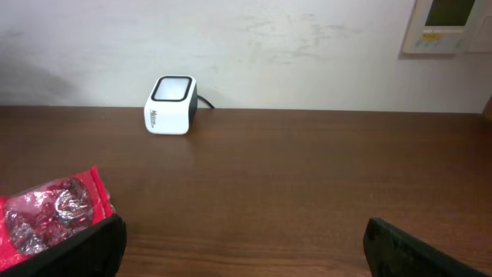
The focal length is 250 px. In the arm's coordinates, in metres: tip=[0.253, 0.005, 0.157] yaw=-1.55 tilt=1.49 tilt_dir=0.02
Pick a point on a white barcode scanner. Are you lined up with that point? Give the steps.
White barcode scanner: pixel (170, 110)
Spot straight below the gripper: below the picture
Gap right in the picture ≈ -0.144 m
Gap up in the picture ≈ 0.384 m
Picture right, in the arm's axes = (cos(yaw), sin(yaw)) = (cos(-1.55), sin(-1.55)) = (0.021, -1.000)
Picture up, in the arm's axes = (-sin(yaw), cos(yaw)) = (1.000, 0.021)
Move = gap right × picture right + gap up × picture up = -0.144 × (0.021, -1.000) + 0.384 × (1.000, 0.021) = (0.381, 0.152) m
New position = tip + move = (0.253, 0.005) + (0.381, 0.152) = (0.634, 0.157) m
Length of the move = √(0.381² + 0.152²) = 0.410 m
Lined up (within 0.02 m)? 0.410 ≥ 0.02, so no
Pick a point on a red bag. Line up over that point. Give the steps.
Red bag: pixel (47, 214)
Spot straight below the gripper: below the picture
Gap right in the picture ≈ -0.209 m
Gap up in the picture ≈ 0.122 m
Picture right, in the arm's axes = (cos(yaw), sin(yaw)) = (cos(-1.55), sin(-1.55)) = (0.021, -1.000)
Picture up, in the arm's axes = (-sin(yaw), cos(yaw)) = (1.000, 0.021)
Move = gap right × picture right + gap up × picture up = -0.209 × (0.021, -1.000) + 0.122 × (1.000, 0.021) = (0.118, 0.212) m
New position = tip + move = (0.253, 0.005) + (0.118, 0.212) = (0.371, 0.217) m
Length of the move = √(0.118² + 0.212²) = 0.243 m
Lined up already (within 0.02 m)? 0.243 ≥ 0.02, so no
